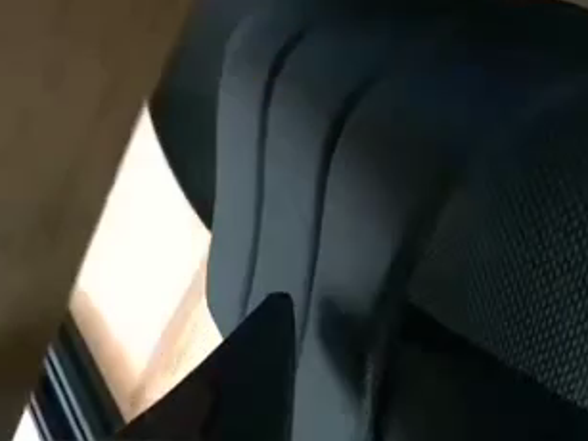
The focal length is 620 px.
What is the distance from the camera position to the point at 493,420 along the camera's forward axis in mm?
65

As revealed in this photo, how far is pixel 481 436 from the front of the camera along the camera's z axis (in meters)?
0.064

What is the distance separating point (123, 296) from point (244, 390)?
258mm

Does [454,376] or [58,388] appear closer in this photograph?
[454,376]

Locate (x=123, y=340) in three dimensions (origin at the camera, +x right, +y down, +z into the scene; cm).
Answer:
(-8.9, 6.2, 31.8)

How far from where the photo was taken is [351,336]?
96 millimetres

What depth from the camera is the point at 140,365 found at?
0.309m

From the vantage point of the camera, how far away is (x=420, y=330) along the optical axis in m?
0.087

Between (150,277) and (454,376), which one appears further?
(150,277)

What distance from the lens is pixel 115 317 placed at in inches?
12.71

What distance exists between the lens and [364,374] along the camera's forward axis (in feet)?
0.291

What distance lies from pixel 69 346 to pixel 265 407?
12.17 inches

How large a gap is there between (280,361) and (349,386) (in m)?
0.020

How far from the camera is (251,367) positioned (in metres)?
0.075

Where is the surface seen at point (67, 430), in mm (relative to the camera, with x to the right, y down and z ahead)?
(-124, 115, 334)

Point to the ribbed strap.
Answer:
(541,227)

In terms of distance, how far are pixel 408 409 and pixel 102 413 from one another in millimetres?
290
